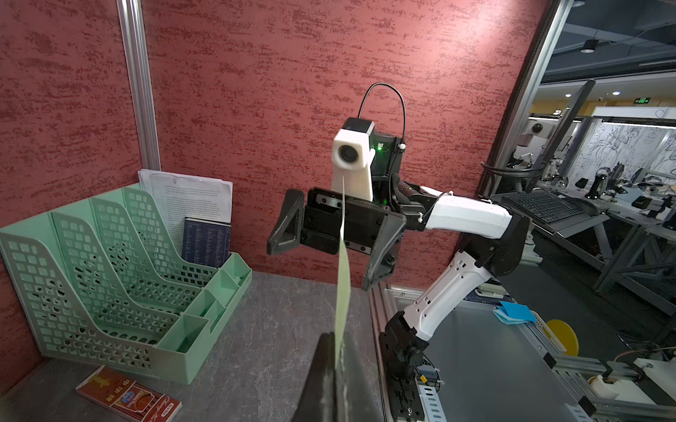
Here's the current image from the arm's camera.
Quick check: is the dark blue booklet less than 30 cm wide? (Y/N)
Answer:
Y
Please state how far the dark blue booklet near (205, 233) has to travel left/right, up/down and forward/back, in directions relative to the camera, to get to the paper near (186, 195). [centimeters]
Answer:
4.9 left, then 10.5 up, then 1.1 back
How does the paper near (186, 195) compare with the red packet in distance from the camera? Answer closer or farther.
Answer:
farther
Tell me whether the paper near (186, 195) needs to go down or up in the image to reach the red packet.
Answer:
down
